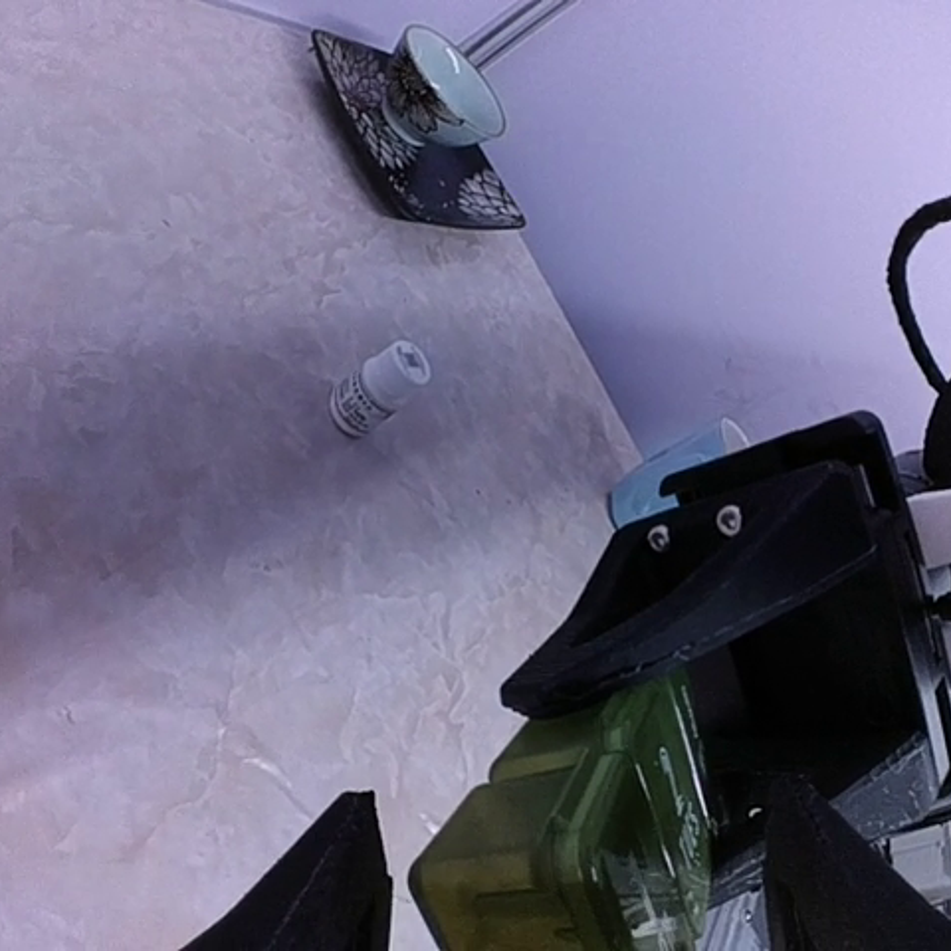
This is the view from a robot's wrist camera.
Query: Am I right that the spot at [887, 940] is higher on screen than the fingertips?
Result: no
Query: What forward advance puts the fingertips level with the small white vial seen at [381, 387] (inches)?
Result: 10
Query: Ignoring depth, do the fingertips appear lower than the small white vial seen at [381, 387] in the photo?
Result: yes
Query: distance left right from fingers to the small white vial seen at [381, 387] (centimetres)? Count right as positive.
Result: -9
